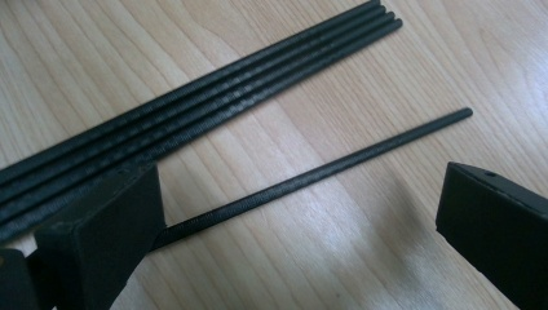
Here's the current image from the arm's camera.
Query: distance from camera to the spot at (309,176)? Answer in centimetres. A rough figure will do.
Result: Roughly 10 centimetres from the viewpoint.
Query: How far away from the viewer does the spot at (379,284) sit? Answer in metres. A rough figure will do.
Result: Close to 0.09 metres.
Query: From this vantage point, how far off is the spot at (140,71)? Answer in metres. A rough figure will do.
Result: Estimated at 0.11 metres.
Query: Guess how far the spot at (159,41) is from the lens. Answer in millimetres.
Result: 115 millimetres, roughly.
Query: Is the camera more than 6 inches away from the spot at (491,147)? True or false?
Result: false
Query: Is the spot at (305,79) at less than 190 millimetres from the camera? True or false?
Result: true
